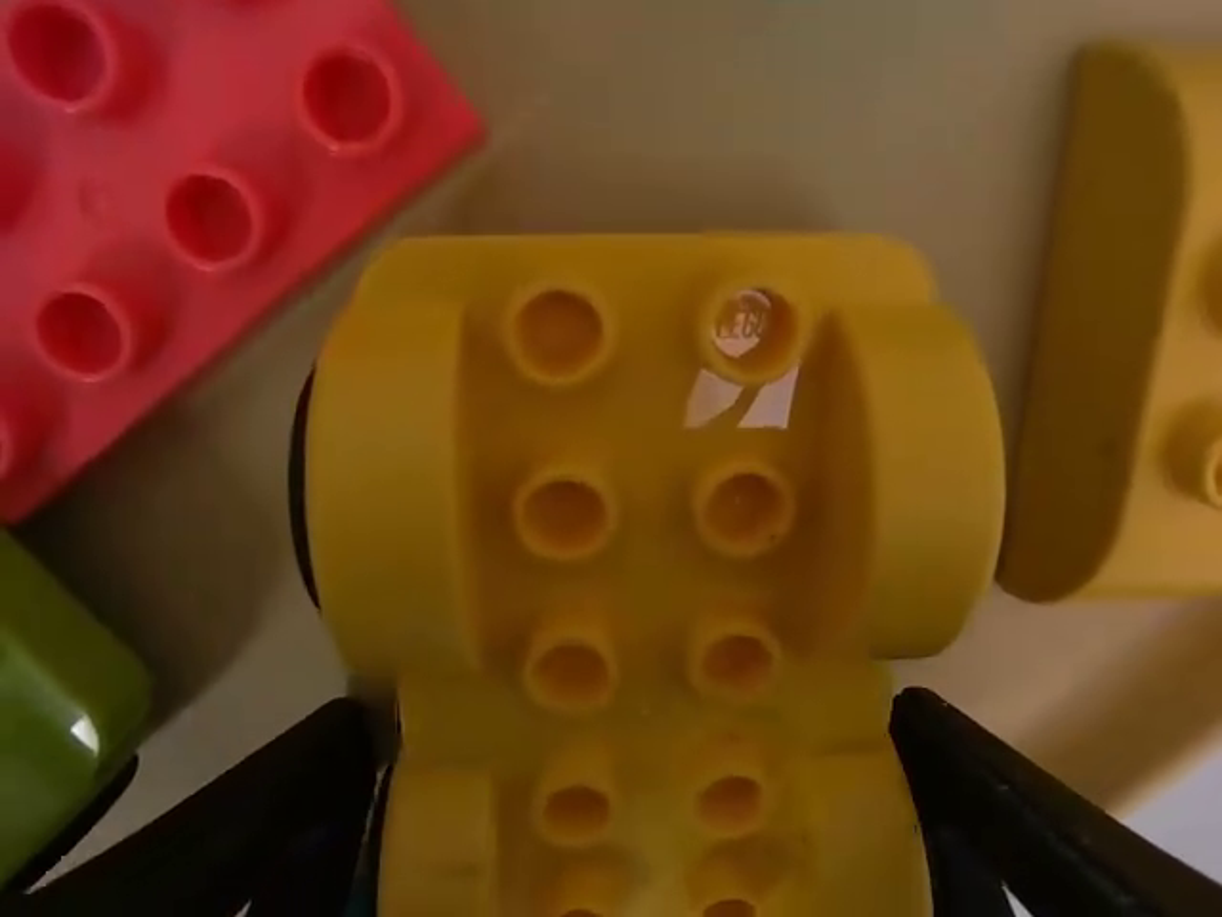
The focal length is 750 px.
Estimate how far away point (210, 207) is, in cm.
6.7
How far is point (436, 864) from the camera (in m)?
0.067
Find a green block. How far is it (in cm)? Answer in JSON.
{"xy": [48, 705], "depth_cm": 7.0}
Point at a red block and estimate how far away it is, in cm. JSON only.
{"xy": [239, 182], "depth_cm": 6.4}
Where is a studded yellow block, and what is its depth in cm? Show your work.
Pixel: (650, 497)
Edge pixels: (314, 575), (990, 575)
Size in pixels = 990 − 314 = 676 px
Actual size ≈ 5.3 cm
Distance from the camera = focal length × actual size ÷ size in pixels = 750 × 5.3 ÷ 676 = 5.9 cm
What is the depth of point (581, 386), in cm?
6.1
